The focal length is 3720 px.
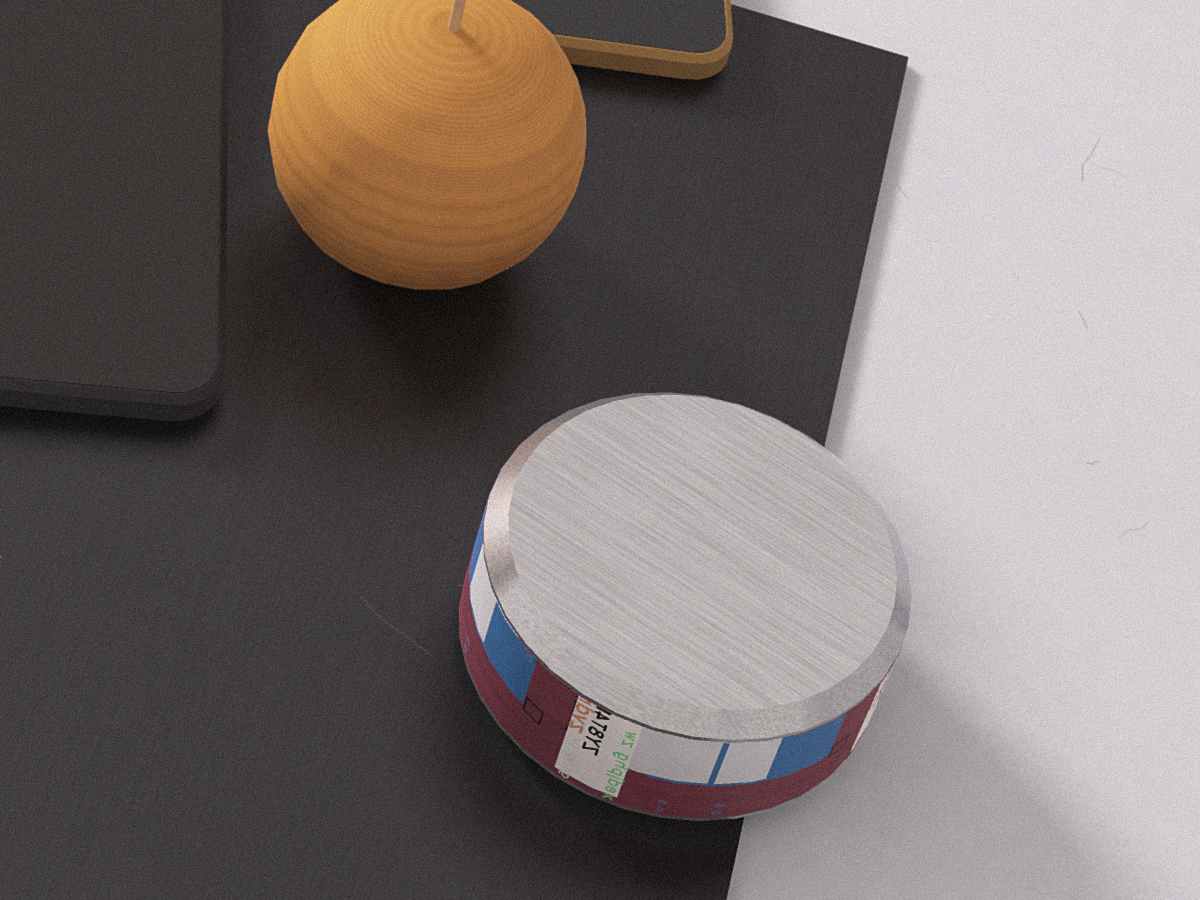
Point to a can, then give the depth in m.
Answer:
[682,605], 0.706 m

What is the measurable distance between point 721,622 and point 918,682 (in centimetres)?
6.6

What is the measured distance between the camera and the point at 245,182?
0.80m

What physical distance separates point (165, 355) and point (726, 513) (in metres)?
0.12

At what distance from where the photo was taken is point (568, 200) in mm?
776

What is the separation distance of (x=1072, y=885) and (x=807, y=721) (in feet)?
0.23

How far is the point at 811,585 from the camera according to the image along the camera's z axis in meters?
0.72

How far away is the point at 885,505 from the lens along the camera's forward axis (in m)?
0.78

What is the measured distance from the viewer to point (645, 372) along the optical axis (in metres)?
0.79

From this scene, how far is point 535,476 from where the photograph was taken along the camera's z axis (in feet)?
2.36

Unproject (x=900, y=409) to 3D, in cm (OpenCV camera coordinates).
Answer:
(6.5, -0.9, 80.3)

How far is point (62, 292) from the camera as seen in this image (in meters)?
0.76

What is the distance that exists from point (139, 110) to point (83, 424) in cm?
8.3

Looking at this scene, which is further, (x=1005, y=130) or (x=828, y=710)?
(x=1005, y=130)

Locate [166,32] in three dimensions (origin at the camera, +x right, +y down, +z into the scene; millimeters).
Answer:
(-95, -92, 815)

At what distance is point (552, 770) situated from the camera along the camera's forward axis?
0.71 m

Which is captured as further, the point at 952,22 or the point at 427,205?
the point at 952,22

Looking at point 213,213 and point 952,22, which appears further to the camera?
point 952,22
